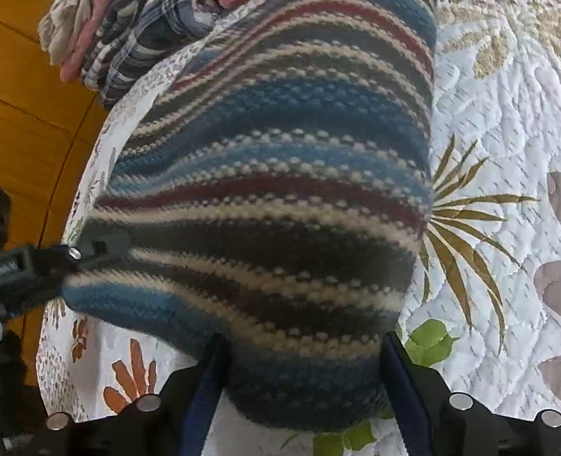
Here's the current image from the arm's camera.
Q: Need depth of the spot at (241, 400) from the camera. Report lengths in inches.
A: 4.5
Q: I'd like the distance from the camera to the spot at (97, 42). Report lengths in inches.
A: 19.7
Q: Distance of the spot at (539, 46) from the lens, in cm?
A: 13.7
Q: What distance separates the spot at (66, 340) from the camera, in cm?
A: 41.4
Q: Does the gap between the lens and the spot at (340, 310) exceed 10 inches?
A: No
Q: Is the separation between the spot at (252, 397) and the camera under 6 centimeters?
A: No
